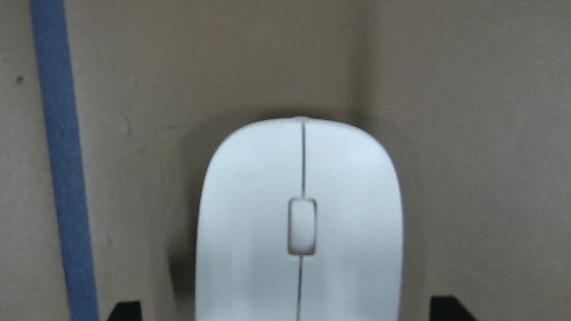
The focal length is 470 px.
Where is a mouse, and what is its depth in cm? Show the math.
Location: (299, 236)
Edge pixels: (196, 249), (401, 249)
Size in the image = 401 - 196 = 205 px
Actual size ≈ 5.8 cm
Distance from the camera = focal length × actual size / size in the image = 470 × 5.8 / 205 = 13.3 cm
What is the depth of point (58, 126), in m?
0.146
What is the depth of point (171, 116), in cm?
14.4
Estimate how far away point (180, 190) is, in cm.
15.1
